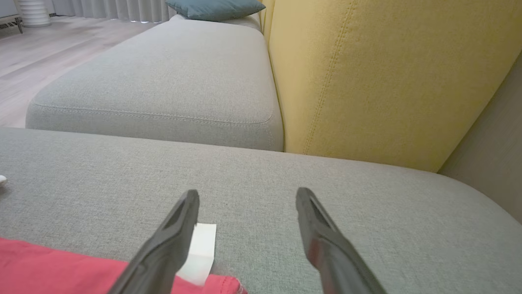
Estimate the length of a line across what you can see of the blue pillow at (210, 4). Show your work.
True size ~ 52.0 cm
Edge pixels: (171, 7), (259, 2)
Apparent size = sqrt((259 - 171)**2 + (7 - 2)**2) = 88 px
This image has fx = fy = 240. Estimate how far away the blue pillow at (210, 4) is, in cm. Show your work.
Distance = focal length * true size / apparent size = 240 * 52.0 / 88 = 141.8 cm
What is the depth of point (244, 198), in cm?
25.2
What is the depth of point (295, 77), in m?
0.51
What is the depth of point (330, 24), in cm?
35.8
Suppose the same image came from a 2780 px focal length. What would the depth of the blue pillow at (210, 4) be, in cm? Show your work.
Distance = focal length * true size / apparent size = 2780 * 52.0 / 88 = 1642.7 cm
